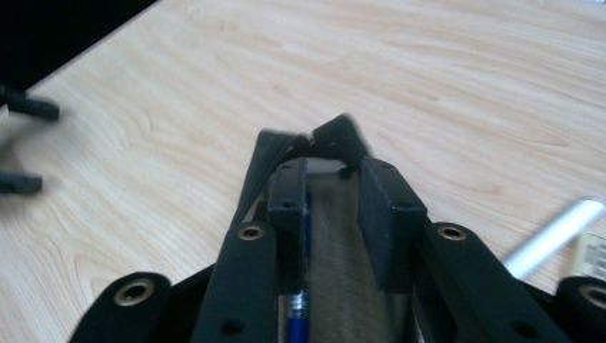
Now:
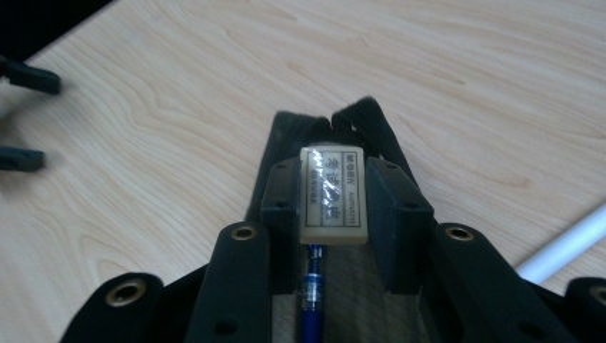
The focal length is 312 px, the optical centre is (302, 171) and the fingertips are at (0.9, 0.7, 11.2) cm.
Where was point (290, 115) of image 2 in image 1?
[273, 132]
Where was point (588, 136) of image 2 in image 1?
[552, 144]
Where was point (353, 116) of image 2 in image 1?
[332, 132]
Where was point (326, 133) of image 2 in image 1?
[307, 148]
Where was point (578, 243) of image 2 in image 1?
[548, 245]
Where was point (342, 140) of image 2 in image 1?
[322, 155]
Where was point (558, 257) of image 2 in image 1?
[530, 258]
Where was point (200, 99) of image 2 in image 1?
[192, 121]
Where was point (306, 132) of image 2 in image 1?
[287, 147]
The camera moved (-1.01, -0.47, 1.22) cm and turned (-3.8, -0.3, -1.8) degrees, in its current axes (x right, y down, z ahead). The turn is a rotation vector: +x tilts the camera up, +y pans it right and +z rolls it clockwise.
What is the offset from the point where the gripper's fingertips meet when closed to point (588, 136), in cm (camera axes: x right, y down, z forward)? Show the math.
In image 1: (552, 144)
Lens distortion: small
Without the rotation = (552, 144) rotated by (3.8, 0.3, 1.8) degrees = (558, 131)
Shift in x = 558 - 588 = -30 px
Pixels from centre = 558 - 302 = 256 px
Depth = (focal length * move right - pixels from centre * move ahead) / shift = (312 * (-1.01) - 256 * 1.22) / (-30) = (-315.12 - 312.32) / (-30) = -627.44 / (-30) = 20.9 cm
Right of the camera = (x - centre x) * depth / focal length = (588 - 302) * 20.9 / 312 = 19.2 cm
Down from the camera = (y - centre y) * depth / focal length = (136 - 171) * 20.9 / 312 = -2.3 cm
Offset = (right, down, depth) - fingertips = (19.2, -2.3, 20.9) - (0.9, 0.7, 11.2) = (18.3, -3.0, 9.7) cm
Would closing now pinch that exact spot? no
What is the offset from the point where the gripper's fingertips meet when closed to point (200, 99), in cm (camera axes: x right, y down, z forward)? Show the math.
In image 1: (192, 121)
Lens distortion: small
Without the rotation = (192, 121) rotated by (3.8, 0.3, 1.8) degrees = (194, 96)
Shift in x = 194 - 200 = -6 px, too small to triangulate
Estimated depth ≈ 28.7 cm
Right of the camera = (x - centre x) * depth / focal length = (200 - 302) * 28.7 / 312 = -9.4 cm
Down from the camera = (y - centre y) * depth / focal length = (99 - 171) * 28.7 / 312 = -6.6 cm
Offset = (right, down, depth) - fingertips = (-9.4, -6.6, 28.7) - (0.9, 0.7, 11.2) = (-10.3, -7.3, 17.5) cm
Would closing now pinch that exact spot? no
